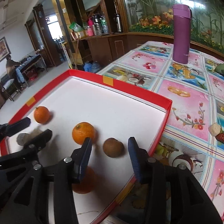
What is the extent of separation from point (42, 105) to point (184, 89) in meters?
0.337

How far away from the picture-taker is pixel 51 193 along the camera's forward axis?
93mm

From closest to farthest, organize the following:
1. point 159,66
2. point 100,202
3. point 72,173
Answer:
point 72,173, point 100,202, point 159,66

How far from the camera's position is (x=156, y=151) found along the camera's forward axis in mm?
127

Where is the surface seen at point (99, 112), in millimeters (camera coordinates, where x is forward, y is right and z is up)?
(179, -20, 0)

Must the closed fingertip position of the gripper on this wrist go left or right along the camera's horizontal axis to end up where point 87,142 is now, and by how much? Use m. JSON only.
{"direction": "left", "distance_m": 0.023}

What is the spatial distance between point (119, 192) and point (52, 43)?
12.873 feet

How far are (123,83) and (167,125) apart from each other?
4.09 inches

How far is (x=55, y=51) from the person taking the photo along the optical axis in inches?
109.24

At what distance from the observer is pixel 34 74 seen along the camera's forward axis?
114.12 inches

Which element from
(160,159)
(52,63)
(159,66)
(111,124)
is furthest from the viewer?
(52,63)

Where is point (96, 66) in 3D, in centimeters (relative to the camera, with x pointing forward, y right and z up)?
(146.1, -22.5, 67.4)

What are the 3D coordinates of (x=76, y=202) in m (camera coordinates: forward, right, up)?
(0.089, -0.042, -0.111)

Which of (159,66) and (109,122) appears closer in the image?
(109,122)

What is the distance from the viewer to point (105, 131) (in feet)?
0.503

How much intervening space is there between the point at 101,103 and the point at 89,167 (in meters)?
0.117

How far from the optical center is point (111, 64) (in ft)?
0.989

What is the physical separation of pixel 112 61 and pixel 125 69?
127.2 cm

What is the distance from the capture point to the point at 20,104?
188.1cm

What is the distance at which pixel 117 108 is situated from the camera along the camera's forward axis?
0.179 m

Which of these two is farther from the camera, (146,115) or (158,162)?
(146,115)

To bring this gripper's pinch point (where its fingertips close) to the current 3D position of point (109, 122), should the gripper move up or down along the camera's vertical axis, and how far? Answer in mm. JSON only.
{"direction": "up", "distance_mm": 22}

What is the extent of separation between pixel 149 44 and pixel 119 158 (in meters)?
0.542

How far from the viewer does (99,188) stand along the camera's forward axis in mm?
102

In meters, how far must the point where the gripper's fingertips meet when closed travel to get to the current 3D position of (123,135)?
0.026

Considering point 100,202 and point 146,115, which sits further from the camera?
point 146,115

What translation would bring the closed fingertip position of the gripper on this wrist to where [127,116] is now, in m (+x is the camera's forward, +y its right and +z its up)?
(0.039, 0.026, 0.032)
